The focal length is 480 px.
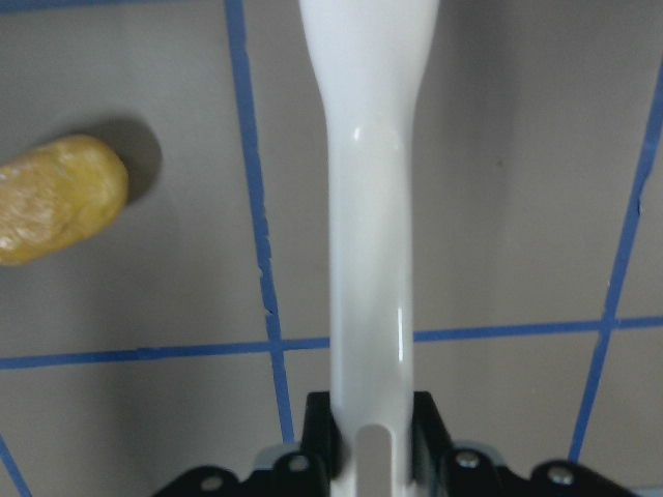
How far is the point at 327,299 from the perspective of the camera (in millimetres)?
338

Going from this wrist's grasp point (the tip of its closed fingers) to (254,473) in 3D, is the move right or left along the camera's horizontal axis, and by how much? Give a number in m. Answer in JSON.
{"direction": "left", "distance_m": 0.031}

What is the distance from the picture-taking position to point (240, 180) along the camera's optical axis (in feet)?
0.977

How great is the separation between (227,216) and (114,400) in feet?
0.612

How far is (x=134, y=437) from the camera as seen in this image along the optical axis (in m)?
0.393

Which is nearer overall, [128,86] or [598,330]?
[128,86]

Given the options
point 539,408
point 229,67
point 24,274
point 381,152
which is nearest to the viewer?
point 381,152

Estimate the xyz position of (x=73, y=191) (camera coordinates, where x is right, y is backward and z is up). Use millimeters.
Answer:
(-137, -248, 28)

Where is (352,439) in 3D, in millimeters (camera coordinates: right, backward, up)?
(4, -140, -57)

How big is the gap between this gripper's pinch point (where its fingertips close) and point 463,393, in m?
0.244

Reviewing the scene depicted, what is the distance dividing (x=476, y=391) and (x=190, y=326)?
22.6 cm

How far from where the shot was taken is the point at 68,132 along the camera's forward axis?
0.927 ft

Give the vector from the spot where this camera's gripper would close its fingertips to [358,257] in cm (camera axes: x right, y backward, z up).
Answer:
(-0.5, 2.5, 5.7)

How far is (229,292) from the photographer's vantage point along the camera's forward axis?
33.3 cm

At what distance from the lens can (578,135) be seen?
0.290 metres

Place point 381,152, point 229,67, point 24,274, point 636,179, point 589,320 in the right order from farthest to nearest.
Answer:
point 589,320, point 24,274, point 636,179, point 229,67, point 381,152

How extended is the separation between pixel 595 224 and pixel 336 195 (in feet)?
0.811

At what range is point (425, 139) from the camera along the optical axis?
289 millimetres

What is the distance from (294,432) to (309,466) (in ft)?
0.996

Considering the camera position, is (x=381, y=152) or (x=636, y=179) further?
(x=636, y=179)

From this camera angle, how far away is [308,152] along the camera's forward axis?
0.291m

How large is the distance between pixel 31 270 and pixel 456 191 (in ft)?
0.943

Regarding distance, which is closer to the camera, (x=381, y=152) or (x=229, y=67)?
(x=381, y=152)

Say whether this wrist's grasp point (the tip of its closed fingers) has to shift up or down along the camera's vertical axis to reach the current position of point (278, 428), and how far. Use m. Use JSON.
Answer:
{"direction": "down", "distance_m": 0.090}

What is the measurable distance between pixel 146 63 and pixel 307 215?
127mm

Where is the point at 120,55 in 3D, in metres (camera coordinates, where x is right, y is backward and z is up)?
(-0.120, -0.265, 0.105)

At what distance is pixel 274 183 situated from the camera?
300mm
